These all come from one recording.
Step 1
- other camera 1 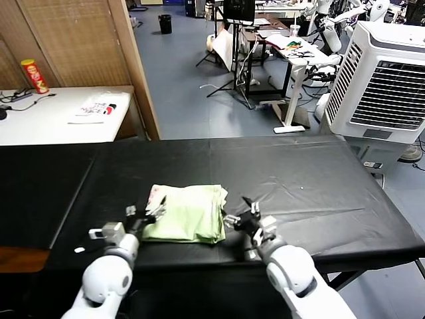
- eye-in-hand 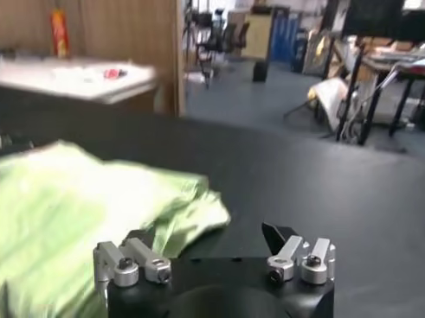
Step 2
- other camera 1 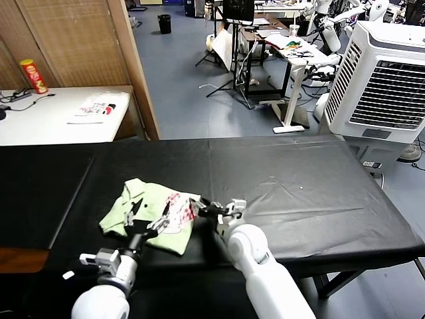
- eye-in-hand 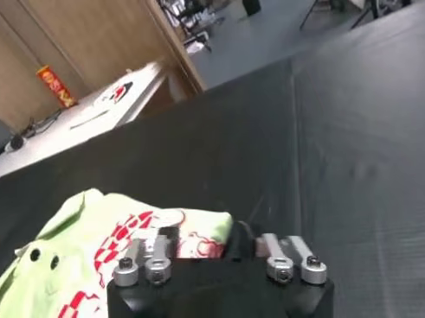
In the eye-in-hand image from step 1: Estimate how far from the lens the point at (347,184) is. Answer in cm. 41.8 cm
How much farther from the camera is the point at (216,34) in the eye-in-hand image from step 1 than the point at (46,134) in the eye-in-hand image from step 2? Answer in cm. 478.3 cm
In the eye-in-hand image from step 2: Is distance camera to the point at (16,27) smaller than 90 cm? no
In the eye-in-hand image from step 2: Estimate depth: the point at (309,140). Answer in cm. 29.5 cm
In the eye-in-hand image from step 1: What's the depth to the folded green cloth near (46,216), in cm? 27.0 cm
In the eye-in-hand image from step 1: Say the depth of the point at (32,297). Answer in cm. 18.5 cm
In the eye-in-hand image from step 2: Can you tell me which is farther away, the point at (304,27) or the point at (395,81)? the point at (304,27)
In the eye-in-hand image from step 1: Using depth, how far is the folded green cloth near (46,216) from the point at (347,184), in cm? 38.7 cm
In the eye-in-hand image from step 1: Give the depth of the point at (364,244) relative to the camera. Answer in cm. 30.8 cm
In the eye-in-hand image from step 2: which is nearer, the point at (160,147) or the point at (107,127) the point at (160,147)
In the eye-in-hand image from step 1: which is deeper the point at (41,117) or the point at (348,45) the point at (348,45)
